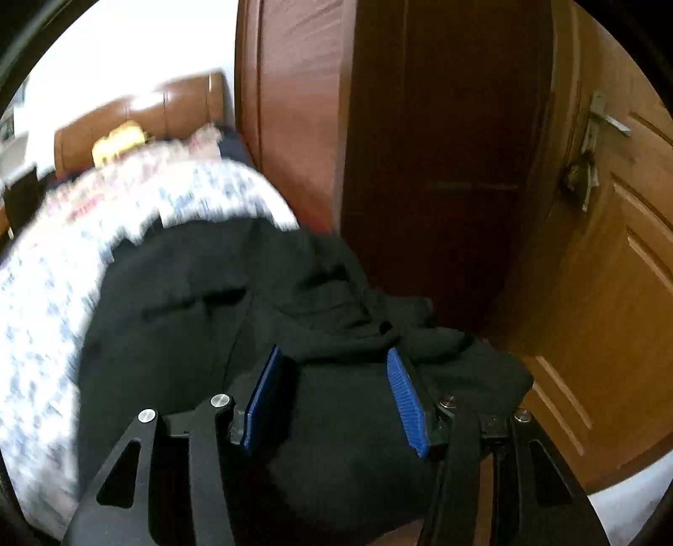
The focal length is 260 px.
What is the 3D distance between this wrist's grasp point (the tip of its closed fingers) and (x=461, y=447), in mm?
82

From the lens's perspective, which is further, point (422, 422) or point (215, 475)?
point (422, 422)

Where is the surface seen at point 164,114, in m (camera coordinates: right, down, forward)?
(-1.224, -1.248, 1.213)

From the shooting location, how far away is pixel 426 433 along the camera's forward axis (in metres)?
0.065

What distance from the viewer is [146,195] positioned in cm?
58.9

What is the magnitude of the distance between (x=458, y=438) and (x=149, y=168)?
1411mm

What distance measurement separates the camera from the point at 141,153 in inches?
42.75

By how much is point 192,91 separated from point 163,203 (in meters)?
1.512

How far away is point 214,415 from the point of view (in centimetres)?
6.6

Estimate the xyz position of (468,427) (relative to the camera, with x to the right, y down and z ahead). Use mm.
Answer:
(38, 40, 61)

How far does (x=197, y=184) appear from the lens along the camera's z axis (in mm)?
602

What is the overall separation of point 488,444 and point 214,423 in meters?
0.083

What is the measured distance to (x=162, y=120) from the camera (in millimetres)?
1230

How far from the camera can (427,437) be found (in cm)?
6.3

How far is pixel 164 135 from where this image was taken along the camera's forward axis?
1.295m

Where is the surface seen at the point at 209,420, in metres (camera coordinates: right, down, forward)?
(-0.038, 0.039, 0.063)

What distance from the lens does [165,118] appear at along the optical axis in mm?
1236

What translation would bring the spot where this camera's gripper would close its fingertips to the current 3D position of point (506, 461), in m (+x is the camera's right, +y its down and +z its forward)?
(0.049, 0.015, -0.077)

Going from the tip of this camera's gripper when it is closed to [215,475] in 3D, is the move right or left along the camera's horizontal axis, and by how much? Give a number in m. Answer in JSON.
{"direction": "left", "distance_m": 0.030}

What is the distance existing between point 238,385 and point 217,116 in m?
2.091

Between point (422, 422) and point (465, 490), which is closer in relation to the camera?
point (465, 490)

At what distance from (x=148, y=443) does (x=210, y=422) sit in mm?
21
